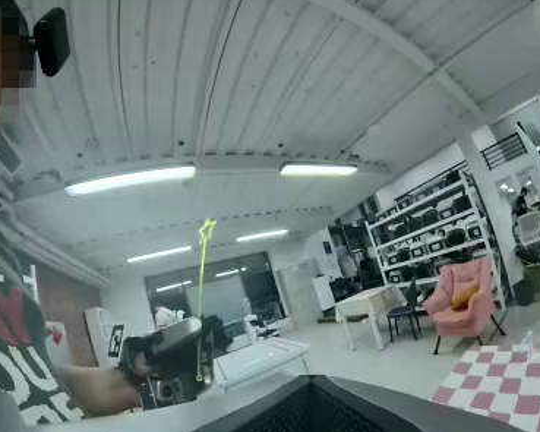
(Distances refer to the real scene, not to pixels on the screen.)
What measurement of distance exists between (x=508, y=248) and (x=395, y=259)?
6.152ft

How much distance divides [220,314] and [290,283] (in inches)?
71.64

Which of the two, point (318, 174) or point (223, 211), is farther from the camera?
point (223, 211)

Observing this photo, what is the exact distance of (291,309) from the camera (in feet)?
16.419

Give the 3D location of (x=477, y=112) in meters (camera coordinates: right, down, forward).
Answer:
(2.755, -1.663, 2.223)

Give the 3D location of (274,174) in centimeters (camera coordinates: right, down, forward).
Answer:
(5.8, -62.3, 343.5)

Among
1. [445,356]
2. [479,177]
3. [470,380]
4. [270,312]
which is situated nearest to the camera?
[470,380]

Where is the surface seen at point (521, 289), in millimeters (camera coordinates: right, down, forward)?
(3035, 736, 1511)

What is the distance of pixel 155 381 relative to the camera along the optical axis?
10.05 inches

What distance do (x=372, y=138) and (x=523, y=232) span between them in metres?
2.775

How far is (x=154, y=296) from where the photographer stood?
15.291 feet

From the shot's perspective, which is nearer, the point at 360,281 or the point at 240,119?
the point at 240,119

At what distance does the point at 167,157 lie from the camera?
2.439 meters

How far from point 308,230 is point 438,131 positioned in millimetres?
3568

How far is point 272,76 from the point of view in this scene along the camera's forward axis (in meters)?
1.854

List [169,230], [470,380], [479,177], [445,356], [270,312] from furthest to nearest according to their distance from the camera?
[270,312] > [169,230] > [479,177] > [445,356] > [470,380]

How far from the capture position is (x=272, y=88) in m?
1.973

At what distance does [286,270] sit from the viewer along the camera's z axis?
17.186 feet

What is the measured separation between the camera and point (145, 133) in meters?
2.049

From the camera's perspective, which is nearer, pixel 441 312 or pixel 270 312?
pixel 441 312

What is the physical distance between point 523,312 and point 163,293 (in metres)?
6.354

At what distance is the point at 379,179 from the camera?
4.054 meters

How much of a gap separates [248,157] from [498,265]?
12.111ft
